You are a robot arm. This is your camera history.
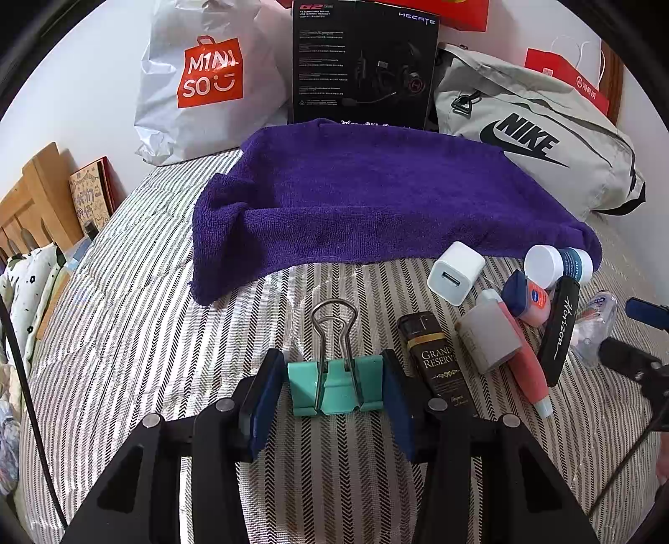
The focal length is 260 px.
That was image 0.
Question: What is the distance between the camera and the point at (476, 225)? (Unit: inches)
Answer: Close to 5.8 inches.

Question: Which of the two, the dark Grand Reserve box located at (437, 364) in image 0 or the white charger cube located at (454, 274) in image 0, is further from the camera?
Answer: That's the white charger cube.

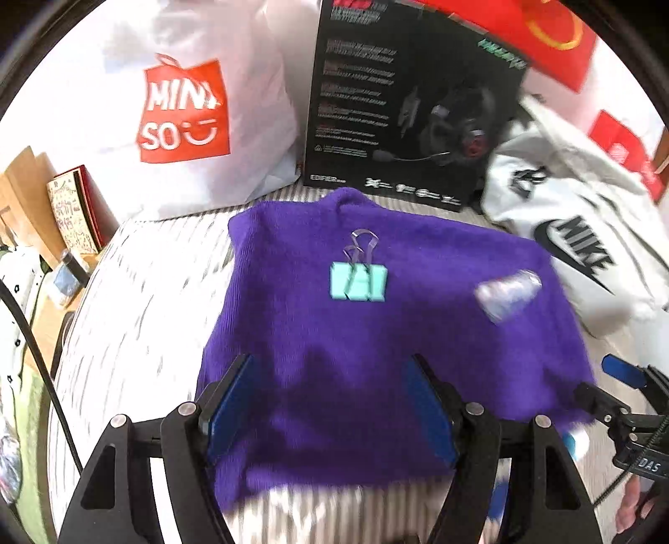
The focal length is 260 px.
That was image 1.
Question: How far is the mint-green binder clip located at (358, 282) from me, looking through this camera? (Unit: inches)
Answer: The mint-green binder clip located at (358, 282) sits about 7.7 inches away.

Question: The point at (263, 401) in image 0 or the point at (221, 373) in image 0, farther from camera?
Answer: The point at (221, 373) in image 0 sits farther back.

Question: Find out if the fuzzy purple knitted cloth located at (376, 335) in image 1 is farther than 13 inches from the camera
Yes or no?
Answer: No.

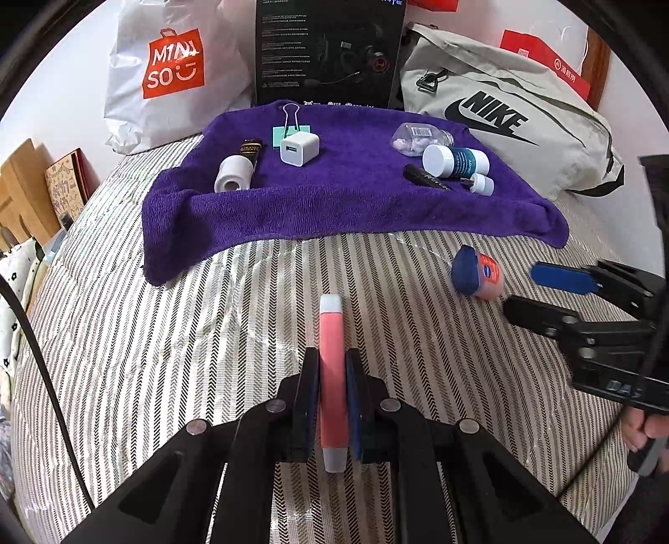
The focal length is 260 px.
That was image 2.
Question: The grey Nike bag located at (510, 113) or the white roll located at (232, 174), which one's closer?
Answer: It looks like the white roll is nearer.

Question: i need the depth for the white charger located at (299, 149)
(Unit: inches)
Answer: 8.1 inches, roughly.

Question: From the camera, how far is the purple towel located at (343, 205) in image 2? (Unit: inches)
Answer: That's 6.1 inches.

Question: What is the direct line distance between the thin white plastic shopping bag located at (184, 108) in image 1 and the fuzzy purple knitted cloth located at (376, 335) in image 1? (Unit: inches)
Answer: Around 8.6 inches, point to point.

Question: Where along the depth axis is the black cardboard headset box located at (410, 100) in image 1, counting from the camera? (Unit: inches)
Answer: Around 7.3 inches.

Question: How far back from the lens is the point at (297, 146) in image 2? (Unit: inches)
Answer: The point at (297, 146) in image 2 sits about 8.0 inches away.

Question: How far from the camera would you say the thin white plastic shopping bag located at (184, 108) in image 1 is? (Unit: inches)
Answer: The thin white plastic shopping bag located at (184, 108) in image 1 sits about 4.9 inches away.

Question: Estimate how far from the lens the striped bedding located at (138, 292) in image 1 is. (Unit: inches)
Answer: Somewhere near 7.3 inches.

